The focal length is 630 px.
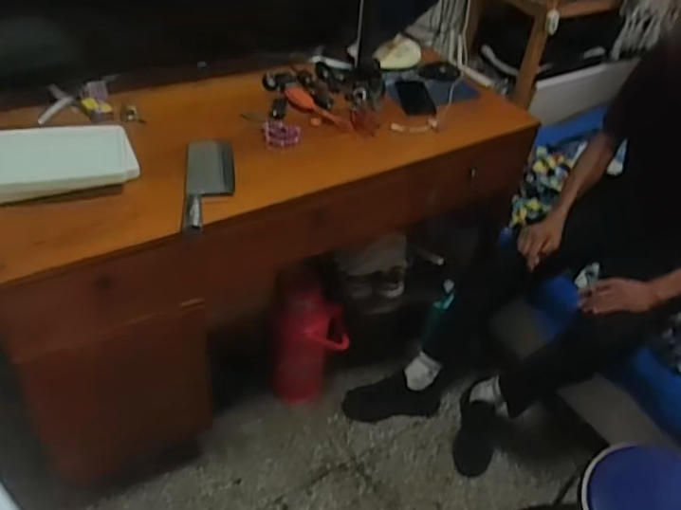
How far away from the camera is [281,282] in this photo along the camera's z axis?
1.59m

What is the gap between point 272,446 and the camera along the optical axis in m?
1.59

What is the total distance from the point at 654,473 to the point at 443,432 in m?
0.61

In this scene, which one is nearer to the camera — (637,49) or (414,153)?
(414,153)

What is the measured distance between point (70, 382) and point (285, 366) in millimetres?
523

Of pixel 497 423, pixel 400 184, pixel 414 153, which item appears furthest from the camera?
pixel 497 423

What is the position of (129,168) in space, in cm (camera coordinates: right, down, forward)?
(-38.3, -15.8, 113.9)

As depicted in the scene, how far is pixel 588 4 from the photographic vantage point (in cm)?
180.7

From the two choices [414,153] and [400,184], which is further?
[400,184]

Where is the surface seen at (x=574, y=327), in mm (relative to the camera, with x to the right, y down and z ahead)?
(578, 179, 1551)

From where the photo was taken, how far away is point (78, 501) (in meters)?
1.47

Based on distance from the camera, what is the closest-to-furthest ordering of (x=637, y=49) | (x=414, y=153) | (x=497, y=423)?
(x=414, y=153)
(x=497, y=423)
(x=637, y=49)

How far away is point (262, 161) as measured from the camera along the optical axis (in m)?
1.26

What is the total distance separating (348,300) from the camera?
5.466ft

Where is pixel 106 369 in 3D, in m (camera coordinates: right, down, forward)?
(-0.575, 0.281, 1.543)

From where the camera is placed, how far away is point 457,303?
5.627 feet

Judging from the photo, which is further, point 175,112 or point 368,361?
point 368,361

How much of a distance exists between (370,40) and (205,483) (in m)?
1.15

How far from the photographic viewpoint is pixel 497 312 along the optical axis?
167.5 centimetres

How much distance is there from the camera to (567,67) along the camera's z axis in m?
2.01

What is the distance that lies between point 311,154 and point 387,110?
0.25 metres

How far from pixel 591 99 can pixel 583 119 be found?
7.1 cm

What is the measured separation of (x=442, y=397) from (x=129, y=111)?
1.06 metres
